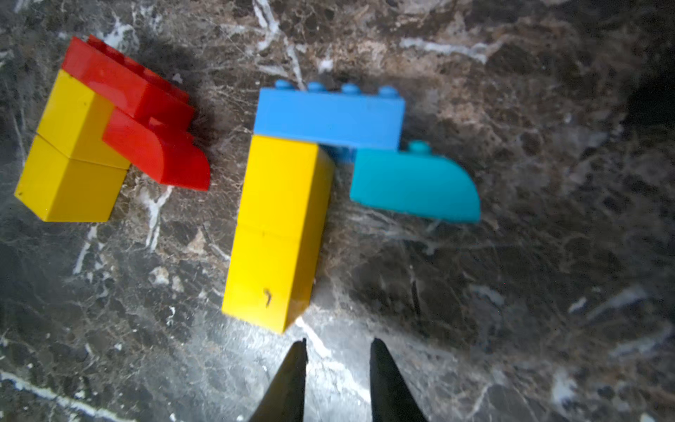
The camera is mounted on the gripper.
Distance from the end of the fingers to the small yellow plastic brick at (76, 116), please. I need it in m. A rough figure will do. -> 0.18 m
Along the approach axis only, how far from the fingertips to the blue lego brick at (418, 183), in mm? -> 23 mm
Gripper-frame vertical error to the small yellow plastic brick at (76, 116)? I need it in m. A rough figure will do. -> up: 0.08 m
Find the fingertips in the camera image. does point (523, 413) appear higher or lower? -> lower
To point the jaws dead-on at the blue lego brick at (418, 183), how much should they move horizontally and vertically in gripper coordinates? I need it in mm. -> right: 31 mm / up: 58 mm
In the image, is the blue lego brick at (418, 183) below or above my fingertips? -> above
